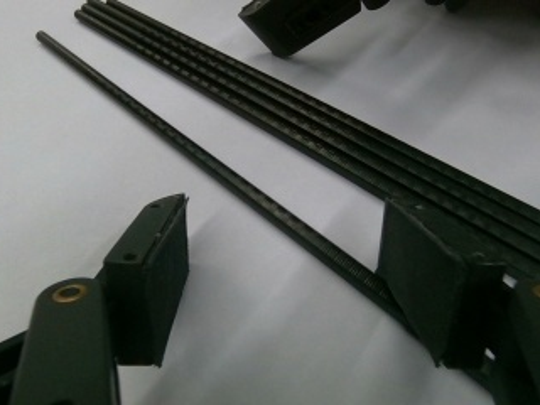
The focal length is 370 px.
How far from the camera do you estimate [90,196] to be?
11.7 cm

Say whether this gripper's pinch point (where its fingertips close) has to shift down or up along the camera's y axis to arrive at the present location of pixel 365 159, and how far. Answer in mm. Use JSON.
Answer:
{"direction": "up", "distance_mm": 22}

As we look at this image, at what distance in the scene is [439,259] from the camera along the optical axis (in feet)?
0.238

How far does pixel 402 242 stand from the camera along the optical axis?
8.6 centimetres

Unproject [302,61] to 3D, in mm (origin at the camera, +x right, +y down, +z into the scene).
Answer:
(14, -59, 153)

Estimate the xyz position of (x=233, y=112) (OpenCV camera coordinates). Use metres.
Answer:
(-0.014, -0.034, 0.137)

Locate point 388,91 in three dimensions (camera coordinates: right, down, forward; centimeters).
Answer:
(4.7, -4.4, 14.7)

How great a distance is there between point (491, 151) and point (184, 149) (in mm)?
110

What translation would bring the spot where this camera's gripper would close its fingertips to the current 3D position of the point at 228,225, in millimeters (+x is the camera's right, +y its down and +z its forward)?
(-17, 0, 1)

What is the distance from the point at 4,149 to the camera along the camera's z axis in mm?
124

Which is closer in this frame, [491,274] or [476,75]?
[491,274]

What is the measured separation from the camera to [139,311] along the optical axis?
0.064 metres

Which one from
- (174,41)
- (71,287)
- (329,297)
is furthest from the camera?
(174,41)

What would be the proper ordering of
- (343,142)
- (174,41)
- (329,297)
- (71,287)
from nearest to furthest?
1. (71,287)
2. (329,297)
3. (343,142)
4. (174,41)

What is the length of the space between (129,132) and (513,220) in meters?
0.131

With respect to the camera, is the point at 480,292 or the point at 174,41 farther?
the point at 174,41

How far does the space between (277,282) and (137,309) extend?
50mm

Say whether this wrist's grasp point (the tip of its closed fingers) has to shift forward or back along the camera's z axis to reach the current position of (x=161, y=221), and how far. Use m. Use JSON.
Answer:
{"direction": "back", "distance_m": 0.036}

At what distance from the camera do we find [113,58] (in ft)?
0.486

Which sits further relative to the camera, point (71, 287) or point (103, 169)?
point (103, 169)

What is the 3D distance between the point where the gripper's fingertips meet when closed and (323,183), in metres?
0.022

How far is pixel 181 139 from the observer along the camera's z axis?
0.128 m

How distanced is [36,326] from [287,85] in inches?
4.54

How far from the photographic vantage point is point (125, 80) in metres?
0.142

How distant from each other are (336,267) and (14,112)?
129mm

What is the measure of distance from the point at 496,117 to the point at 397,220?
88mm

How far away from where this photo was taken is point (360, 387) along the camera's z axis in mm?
94
